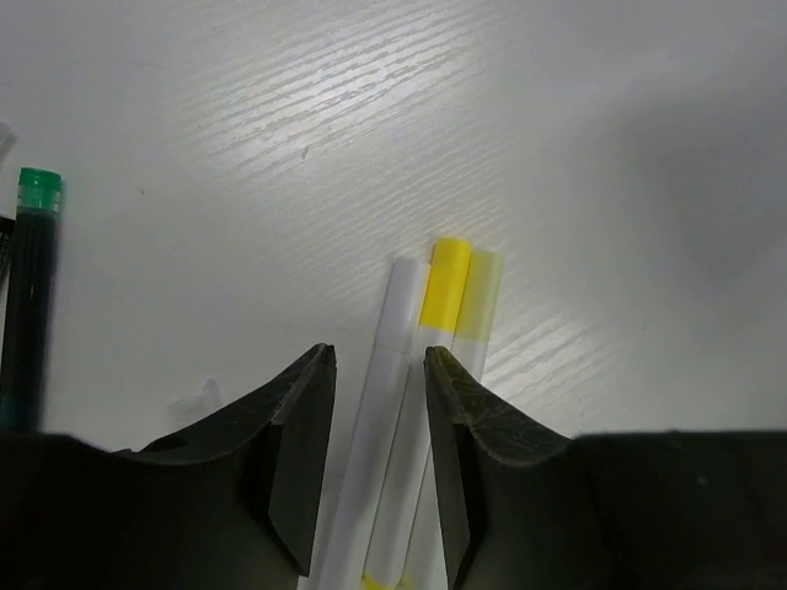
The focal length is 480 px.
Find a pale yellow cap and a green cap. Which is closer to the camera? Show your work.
Pale yellow cap: at (483, 295), depth ≈ 16.5 cm
Green cap: at (39, 191), depth ≈ 13.2 cm
Compare the depths: 13.2 < 16.5
Answer: green cap
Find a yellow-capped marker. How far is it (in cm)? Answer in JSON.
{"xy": [445, 277], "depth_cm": 16.2}
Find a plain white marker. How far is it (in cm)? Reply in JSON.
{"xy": [391, 330], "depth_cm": 16.2}
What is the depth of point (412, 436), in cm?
16.4
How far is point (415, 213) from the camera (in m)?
0.162
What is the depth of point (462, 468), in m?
0.069
